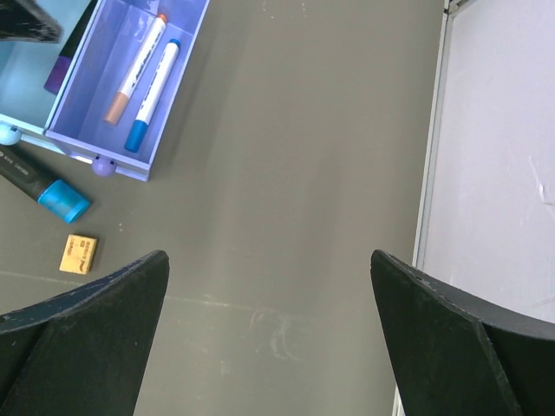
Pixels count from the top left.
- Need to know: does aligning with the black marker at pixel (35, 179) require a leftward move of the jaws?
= Yes
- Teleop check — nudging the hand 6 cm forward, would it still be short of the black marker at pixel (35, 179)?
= Yes
